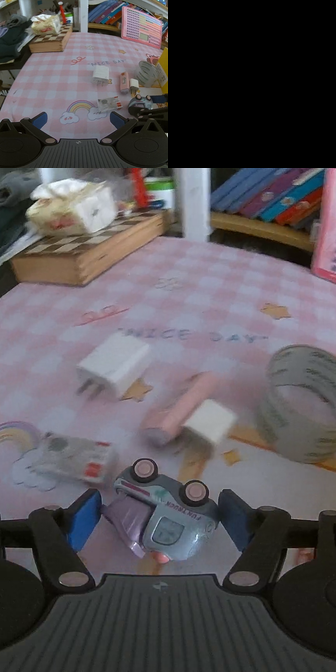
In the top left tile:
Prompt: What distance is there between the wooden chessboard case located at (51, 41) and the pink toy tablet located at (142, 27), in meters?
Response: 0.529 meters

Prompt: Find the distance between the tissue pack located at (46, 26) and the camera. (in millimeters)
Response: 325 millimeters

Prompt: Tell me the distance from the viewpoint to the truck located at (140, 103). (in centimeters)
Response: 18.0 centimeters

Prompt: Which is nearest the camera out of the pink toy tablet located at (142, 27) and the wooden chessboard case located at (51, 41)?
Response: The wooden chessboard case

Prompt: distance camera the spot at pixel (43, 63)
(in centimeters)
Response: 31.7 centimeters

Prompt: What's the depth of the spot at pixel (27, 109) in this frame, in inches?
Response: 8.0 inches

